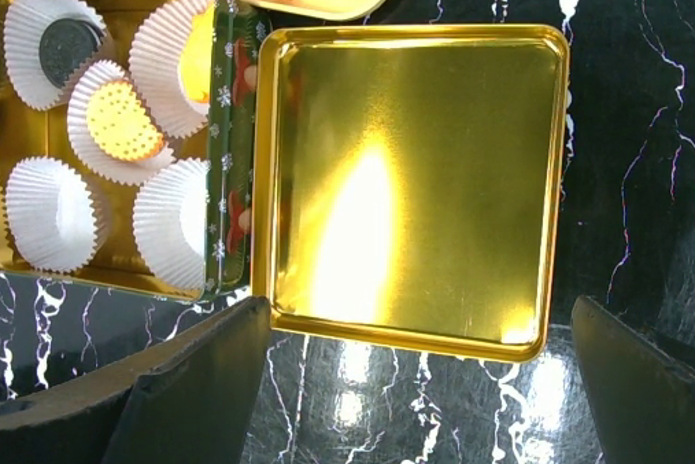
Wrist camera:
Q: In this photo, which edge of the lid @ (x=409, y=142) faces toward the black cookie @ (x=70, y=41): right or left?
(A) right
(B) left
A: B
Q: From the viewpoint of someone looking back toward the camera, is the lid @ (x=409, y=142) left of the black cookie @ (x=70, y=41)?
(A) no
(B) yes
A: B
